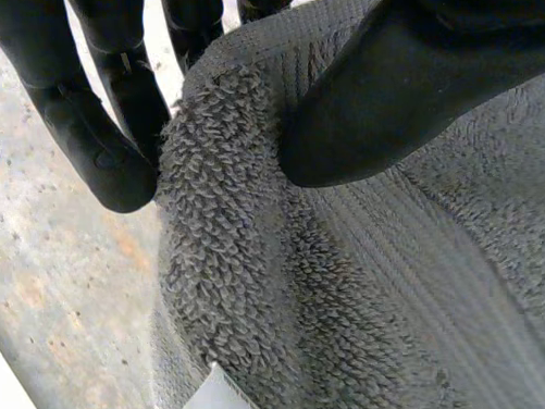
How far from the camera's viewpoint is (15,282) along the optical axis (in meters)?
0.567

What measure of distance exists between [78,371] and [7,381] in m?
0.095

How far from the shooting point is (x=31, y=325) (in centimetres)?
55.4

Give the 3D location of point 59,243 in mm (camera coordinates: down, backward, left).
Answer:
(55, -584, 302)

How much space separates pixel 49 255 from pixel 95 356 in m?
0.155

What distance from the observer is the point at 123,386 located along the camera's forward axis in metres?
0.540

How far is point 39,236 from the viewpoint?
23.01 inches

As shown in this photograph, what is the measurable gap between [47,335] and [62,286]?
67 millimetres

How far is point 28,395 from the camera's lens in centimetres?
53.4

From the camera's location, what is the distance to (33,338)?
550 millimetres

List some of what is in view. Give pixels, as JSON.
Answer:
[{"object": "terry cloth", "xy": [387, 309]}]

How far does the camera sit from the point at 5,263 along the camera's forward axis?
57.2 cm

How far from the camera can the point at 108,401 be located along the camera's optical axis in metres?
0.535

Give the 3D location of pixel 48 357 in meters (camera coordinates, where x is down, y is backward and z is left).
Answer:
(0.204, -0.545, 0.299)

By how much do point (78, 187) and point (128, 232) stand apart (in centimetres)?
10.1
